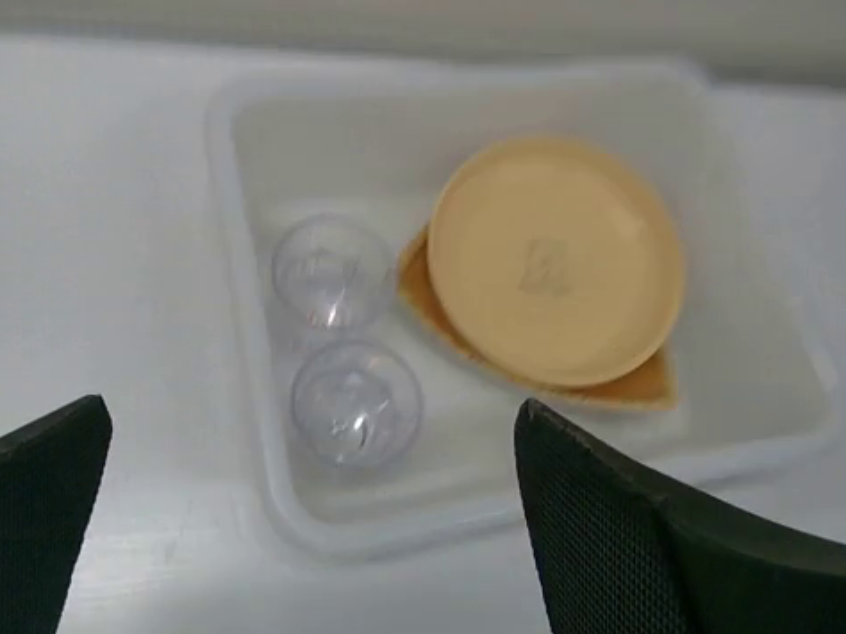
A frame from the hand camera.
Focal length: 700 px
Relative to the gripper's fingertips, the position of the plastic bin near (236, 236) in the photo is higher.
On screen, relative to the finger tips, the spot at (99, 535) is lower.
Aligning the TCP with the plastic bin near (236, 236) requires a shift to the left.
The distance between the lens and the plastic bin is 0.417 m.
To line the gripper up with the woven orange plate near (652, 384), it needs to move 0.237 m right.
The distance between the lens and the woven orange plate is 0.512 m.
